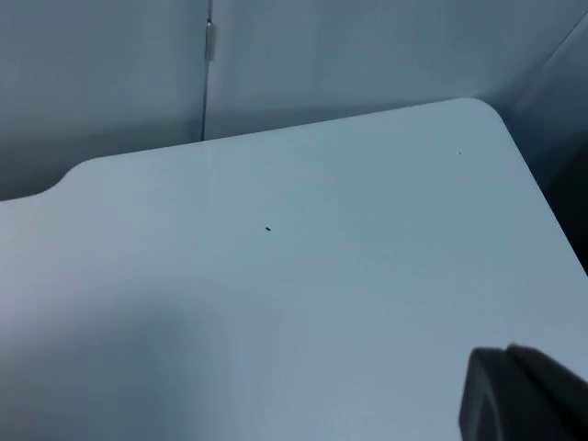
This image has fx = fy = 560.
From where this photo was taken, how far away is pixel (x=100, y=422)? 46.7 cm
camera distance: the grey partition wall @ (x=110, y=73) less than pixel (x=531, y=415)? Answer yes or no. no
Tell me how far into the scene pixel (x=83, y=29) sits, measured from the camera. 44.4 cm
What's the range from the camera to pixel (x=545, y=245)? 61.5 cm
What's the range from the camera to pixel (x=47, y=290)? 50.6 cm
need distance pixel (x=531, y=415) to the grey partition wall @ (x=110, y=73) 48.3 cm
